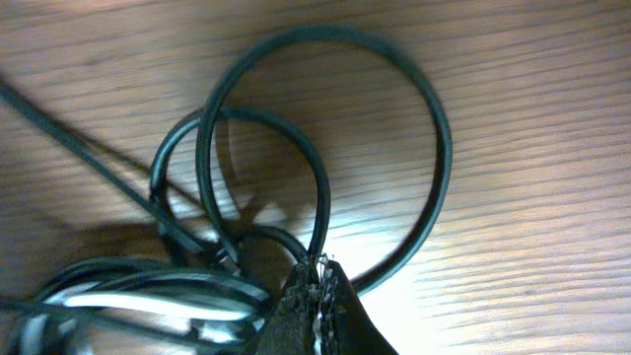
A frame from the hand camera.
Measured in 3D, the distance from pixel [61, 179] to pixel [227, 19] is eighty-four millimetres.
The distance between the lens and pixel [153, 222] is one hundred twenty millimetres.
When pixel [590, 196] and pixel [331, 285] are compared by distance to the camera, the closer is pixel [331, 285].
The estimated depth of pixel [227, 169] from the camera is one hundred seventeen millimetres.
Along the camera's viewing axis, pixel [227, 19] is one hundred six millimetres out.
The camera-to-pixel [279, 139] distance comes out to one hundred fifteen millimetres.
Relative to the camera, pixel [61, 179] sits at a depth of one hundred sixteen millimetres.
